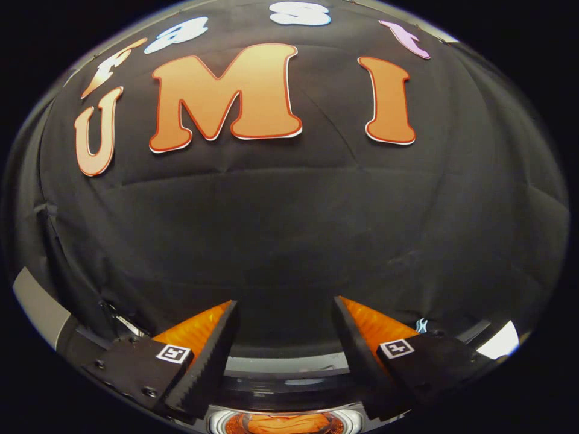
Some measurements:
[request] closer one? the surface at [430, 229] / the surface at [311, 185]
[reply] surface at [311, 185]
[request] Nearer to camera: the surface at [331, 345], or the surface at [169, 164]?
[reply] surface at [169, 164]
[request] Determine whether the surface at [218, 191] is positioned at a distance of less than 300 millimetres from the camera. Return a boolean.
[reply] False
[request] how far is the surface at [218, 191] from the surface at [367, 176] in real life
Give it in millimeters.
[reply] 353
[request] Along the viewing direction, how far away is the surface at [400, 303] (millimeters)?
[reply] 664
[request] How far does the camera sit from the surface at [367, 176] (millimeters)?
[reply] 431
